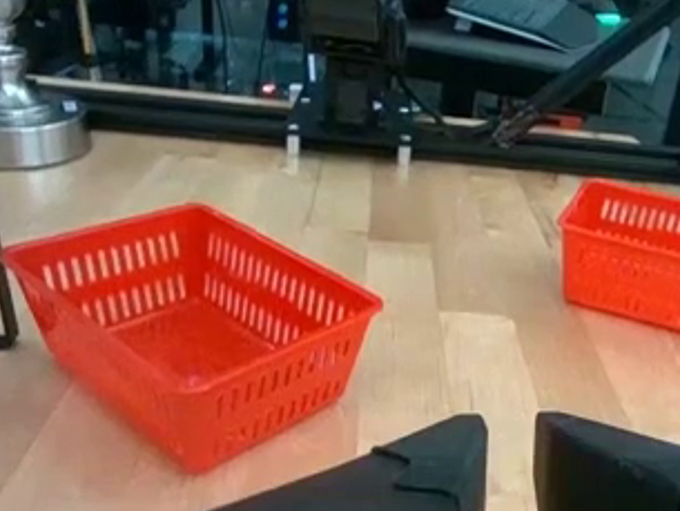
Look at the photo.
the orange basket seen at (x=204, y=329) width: 162 mm
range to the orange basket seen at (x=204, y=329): 407 mm
